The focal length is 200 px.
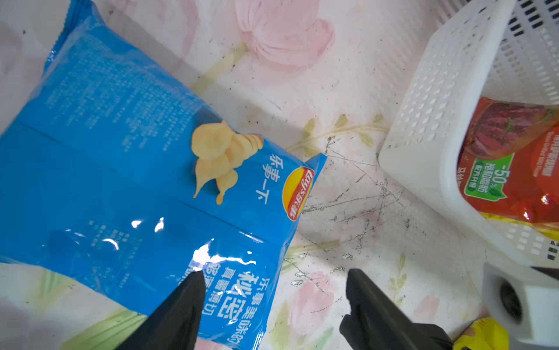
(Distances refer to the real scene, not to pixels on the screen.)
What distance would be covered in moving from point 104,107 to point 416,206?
0.364 m

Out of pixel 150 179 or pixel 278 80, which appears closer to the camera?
pixel 150 179

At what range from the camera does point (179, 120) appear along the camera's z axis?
0.118 metres

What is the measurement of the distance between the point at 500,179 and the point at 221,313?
1.115 ft

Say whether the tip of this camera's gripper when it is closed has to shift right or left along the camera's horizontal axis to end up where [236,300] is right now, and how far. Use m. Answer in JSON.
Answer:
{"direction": "left", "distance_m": 0.028}

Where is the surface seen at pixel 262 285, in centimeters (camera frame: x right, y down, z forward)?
(-1.1, 7.8, 14.3)

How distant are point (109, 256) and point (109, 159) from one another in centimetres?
4.9

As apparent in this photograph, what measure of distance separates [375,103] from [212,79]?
198 mm

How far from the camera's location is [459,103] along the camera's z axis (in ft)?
0.507

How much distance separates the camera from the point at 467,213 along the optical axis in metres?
0.161

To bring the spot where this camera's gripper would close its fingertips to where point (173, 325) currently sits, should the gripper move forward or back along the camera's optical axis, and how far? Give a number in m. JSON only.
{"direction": "back", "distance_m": 0.027}

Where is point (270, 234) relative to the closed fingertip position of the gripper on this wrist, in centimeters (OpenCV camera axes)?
(-0.5, -0.8, 4.5)

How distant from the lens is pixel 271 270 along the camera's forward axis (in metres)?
0.146

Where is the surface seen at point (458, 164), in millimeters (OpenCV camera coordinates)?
(265, -9, 285)

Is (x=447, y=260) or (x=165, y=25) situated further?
(x=447, y=260)

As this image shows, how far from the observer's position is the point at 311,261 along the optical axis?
0.236 meters

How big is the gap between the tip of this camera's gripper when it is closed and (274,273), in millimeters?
60

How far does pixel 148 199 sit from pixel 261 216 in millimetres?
69

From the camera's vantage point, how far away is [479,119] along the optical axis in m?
0.280

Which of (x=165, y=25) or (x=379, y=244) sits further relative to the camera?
(x=379, y=244)

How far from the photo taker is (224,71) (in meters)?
0.188

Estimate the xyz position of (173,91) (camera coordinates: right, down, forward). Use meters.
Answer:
(-0.066, -0.048, 0.125)

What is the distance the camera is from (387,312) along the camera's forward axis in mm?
67

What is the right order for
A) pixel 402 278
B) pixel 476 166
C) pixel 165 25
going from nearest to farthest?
1. pixel 165 25
2. pixel 476 166
3. pixel 402 278

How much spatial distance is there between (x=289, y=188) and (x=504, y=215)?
0.293m

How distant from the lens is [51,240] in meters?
0.100

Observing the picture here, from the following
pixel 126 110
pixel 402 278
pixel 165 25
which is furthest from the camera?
pixel 402 278
